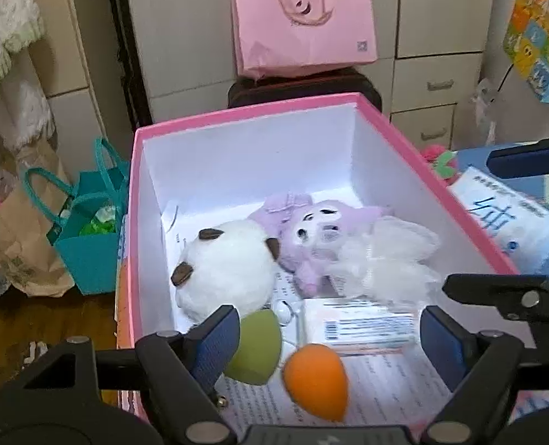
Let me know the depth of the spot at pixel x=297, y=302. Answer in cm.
about 32.6 centimeters
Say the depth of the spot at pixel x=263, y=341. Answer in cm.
about 26.7 centimeters
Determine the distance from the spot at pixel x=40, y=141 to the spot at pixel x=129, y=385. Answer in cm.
about 113.2 centimeters
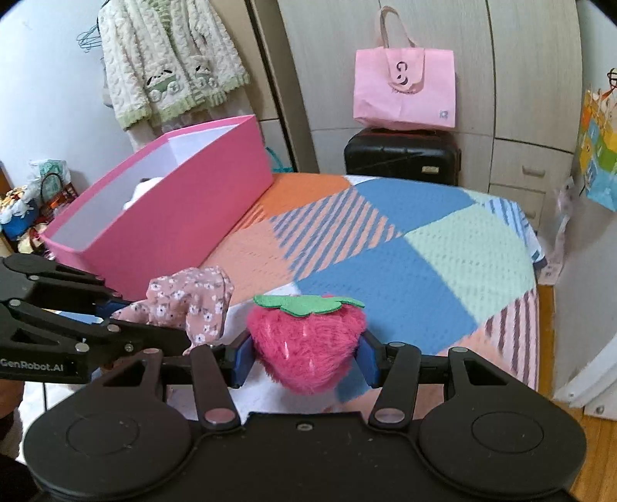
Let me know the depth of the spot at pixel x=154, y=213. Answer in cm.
about 24.1 centimeters
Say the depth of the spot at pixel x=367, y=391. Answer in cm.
about 17.6 centimeters
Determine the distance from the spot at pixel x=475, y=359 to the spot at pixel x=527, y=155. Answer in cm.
about 106.9 centimeters
